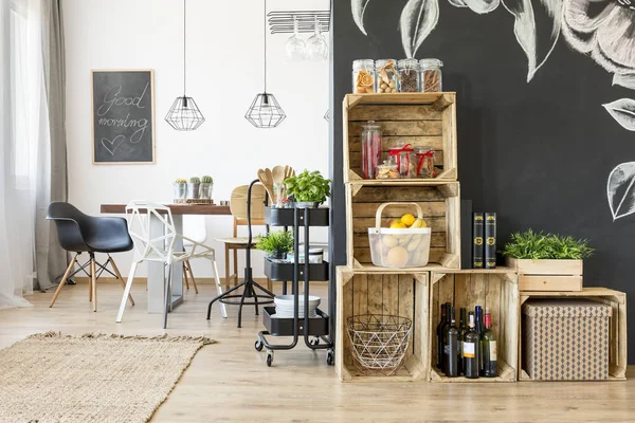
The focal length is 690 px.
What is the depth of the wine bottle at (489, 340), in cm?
317.4
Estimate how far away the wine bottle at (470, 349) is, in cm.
315.2
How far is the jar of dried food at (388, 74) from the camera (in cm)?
320.3
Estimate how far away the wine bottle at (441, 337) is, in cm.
329.1
